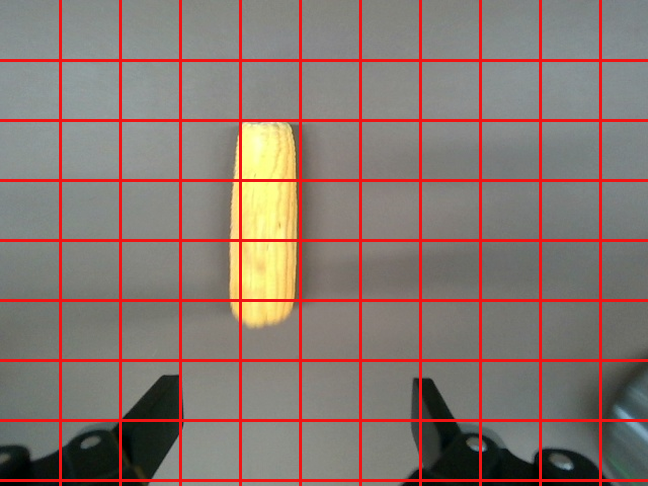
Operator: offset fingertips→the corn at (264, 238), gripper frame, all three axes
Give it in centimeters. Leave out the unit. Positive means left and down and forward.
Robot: 3.2, -5.0, 12.1
